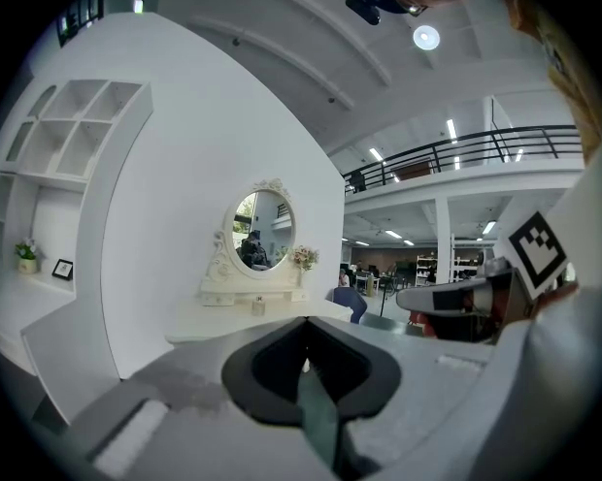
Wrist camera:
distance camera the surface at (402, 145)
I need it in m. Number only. 3.85
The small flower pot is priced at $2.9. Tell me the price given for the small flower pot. $2.9
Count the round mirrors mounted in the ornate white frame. One
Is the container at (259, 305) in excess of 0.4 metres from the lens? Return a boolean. true
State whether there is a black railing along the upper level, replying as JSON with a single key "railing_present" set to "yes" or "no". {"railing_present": "yes"}
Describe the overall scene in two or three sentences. A wide-angle view shows a pair of dark gripper jaws over a grey surface, facing a white wall with an ornate white vanity mirror and a white shelving unit on the left. To the right, a large open indoor space has an upper level with a black railing, ceiling lights and furniture in the background. A black-and-white square marker is visible at the right.
